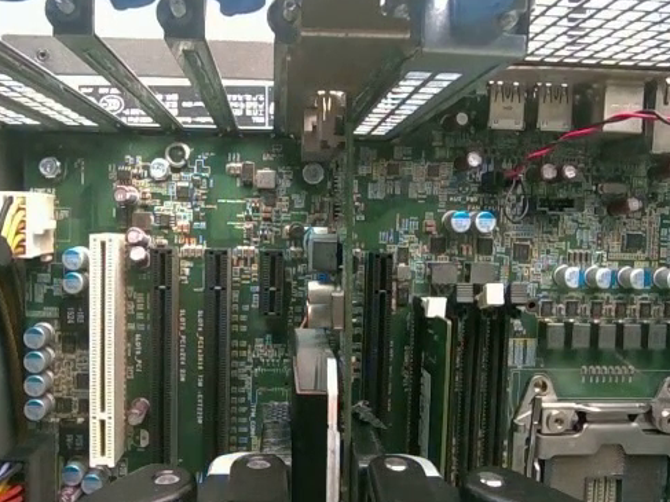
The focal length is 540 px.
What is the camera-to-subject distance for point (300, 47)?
10.2 cm

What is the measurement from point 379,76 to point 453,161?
99 millimetres

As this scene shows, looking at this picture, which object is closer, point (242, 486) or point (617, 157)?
point (242, 486)

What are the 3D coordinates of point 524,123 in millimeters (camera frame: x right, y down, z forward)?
(69, -47, 202)

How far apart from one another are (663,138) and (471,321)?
9.1 centimetres

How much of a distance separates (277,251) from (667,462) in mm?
181

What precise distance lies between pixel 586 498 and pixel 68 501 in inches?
8.03

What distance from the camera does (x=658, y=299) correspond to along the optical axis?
22.7cm

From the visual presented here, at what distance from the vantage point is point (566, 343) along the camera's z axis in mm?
219

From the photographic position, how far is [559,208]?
0.21 meters

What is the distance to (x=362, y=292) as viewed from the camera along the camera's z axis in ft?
0.70

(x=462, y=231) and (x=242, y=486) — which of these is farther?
(x=462, y=231)

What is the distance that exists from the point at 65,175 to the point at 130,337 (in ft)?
0.22

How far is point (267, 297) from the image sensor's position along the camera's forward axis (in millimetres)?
207

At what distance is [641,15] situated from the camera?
0.14 metres

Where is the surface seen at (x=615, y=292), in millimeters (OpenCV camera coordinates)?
(112, 17, 225)

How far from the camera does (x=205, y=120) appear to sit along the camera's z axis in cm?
18.5

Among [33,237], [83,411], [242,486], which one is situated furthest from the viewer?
[83,411]

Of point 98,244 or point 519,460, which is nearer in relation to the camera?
point 98,244

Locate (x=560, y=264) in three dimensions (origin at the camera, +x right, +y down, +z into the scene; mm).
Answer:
(89, 5, 221)

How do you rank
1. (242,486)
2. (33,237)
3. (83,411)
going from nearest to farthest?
1. (242,486)
2. (33,237)
3. (83,411)

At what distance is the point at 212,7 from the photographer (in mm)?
95

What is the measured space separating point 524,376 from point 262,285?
11.1 cm
